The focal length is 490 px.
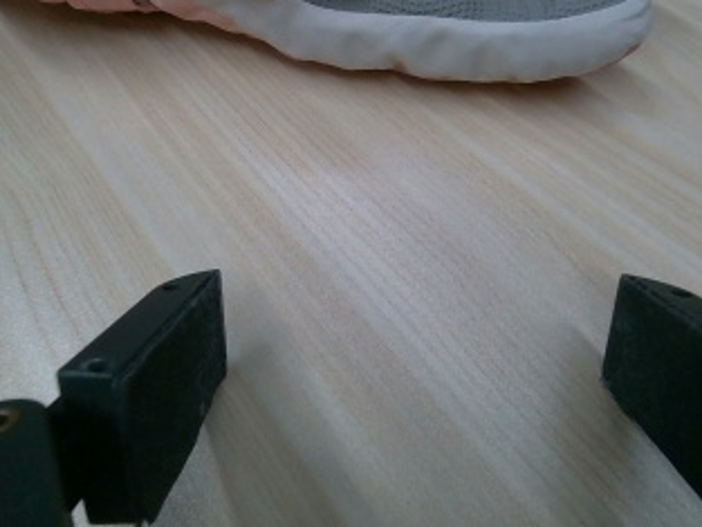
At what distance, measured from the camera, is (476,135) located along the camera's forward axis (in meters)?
0.14

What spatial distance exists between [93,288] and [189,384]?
0.06m

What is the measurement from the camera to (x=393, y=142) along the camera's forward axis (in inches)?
5.29

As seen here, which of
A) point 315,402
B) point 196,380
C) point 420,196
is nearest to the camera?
point 196,380

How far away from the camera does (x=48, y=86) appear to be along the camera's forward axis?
14.9 centimetres

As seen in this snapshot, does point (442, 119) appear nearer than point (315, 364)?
No

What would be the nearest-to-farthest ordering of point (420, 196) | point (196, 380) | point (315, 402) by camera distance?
point (196, 380) → point (315, 402) → point (420, 196)

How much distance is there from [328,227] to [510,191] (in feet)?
0.16

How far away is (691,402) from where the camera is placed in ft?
0.22

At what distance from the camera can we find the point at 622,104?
140 mm

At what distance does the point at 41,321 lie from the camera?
0.366 feet

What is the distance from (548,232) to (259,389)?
7.8 centimetres

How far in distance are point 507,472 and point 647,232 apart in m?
0.07

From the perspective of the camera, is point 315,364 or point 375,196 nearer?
point 315,364

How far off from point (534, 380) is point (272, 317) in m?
0.06

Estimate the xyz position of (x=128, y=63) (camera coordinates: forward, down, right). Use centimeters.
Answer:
(15.3, -6.2, -6.9)

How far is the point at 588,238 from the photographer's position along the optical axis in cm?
11.8

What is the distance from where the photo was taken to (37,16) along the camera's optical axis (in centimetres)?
16.6

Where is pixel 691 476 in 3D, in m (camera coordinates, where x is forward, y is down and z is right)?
(0.066, 0.030, 0.048)

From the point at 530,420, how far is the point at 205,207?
9.1cm

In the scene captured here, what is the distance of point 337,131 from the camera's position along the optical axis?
0.14 metres

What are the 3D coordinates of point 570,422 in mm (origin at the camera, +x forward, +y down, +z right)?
(98, 32, 45)

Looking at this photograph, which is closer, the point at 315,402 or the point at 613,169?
the point at 315,402
